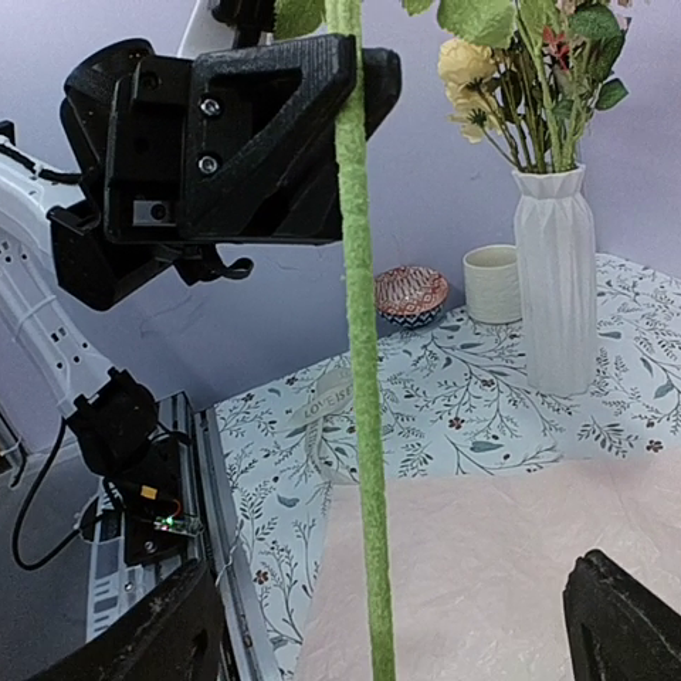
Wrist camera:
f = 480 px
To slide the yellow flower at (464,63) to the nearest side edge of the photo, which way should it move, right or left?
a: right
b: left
a

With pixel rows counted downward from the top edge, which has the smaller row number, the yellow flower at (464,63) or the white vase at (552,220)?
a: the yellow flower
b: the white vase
a

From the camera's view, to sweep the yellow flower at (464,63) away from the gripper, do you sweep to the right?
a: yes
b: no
a

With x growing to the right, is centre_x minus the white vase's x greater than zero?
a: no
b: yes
a

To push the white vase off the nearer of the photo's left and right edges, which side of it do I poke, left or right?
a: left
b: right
a

